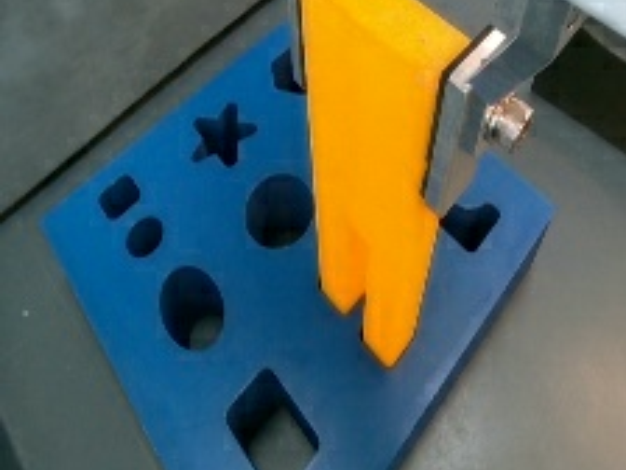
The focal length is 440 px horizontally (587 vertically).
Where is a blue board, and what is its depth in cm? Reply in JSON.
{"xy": [205, 222], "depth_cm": 26.8}
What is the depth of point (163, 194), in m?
0.279
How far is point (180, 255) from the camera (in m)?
0.258
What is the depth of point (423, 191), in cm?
13.8
